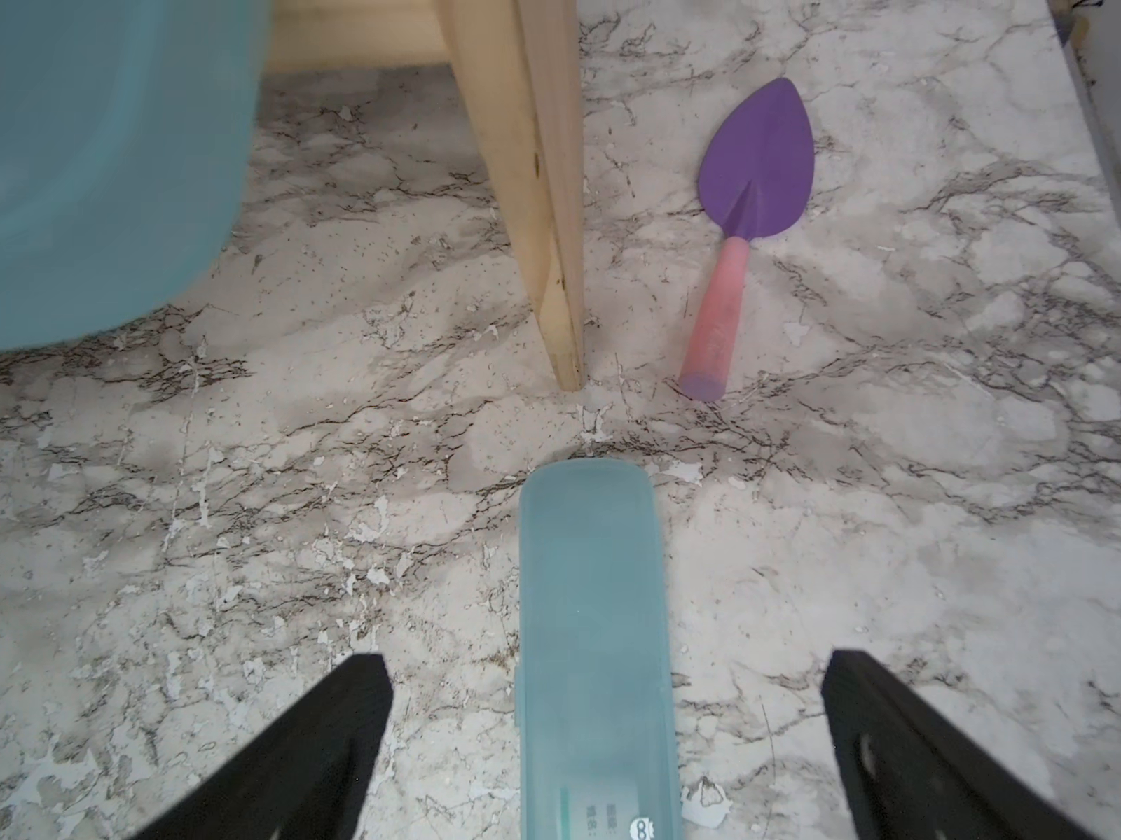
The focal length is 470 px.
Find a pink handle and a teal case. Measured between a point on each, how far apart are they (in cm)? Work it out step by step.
Pink handle: at (703, 377), depth ≈ 24.9 cm
Teal case: at (591, 680), depth ≈ 23.8 cm
Offset in the image plane ≈ 15.6 cm
Depth offset = 24.9 - 23.8 = 1.1 cm
Distance = sqrt(offset in the image plane^2 + depth offset^2) = sqrt(15.6^2 + 1.1^2) = 15.6 cm
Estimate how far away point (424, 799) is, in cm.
23.7
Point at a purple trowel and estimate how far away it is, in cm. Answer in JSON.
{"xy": [754, 182], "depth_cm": 31.0}
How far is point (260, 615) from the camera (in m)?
0.26
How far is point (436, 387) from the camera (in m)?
0.29
